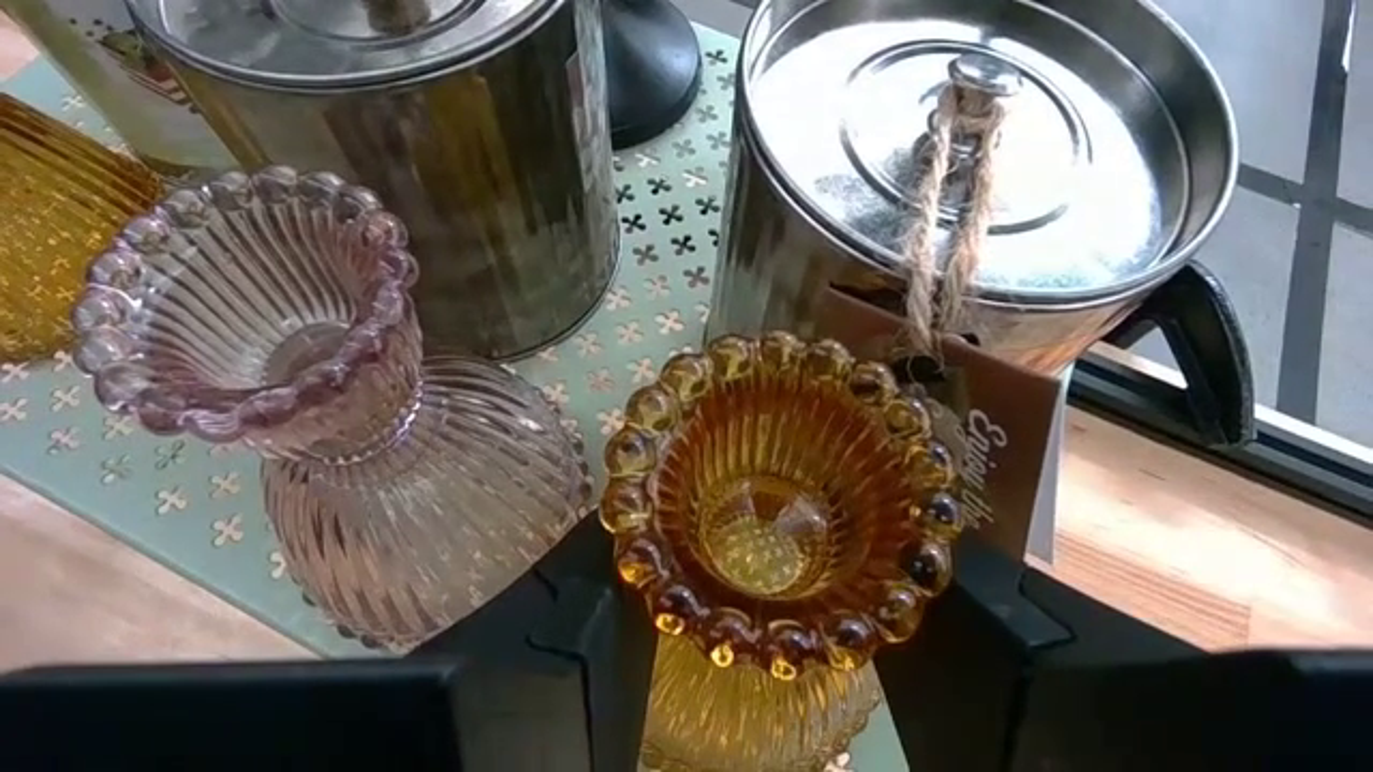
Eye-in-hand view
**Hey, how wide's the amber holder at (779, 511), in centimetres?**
3.9 centimetres or so.

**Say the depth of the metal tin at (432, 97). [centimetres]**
10.5 centimetres, roughly.

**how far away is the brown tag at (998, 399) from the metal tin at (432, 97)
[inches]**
That's roughly 3.8 inches.

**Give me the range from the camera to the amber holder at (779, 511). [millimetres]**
94 millimetres from the camera.

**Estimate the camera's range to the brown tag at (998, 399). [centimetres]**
Approximately 10.4 centimetres.

